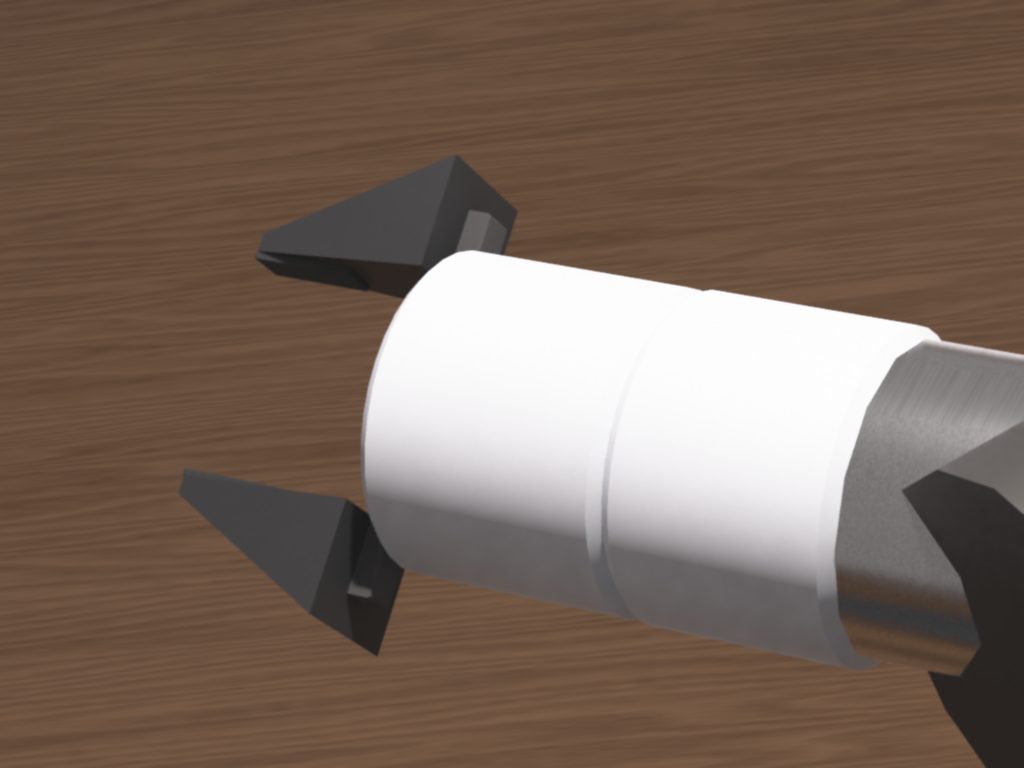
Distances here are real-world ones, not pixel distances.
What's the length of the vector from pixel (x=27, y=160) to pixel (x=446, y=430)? 186.1 cm
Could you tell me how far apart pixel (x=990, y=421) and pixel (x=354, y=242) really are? 17.1 cm
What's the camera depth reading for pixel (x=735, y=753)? 222.9 cm
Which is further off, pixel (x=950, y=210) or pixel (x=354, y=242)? pixel (x=950, y=210)
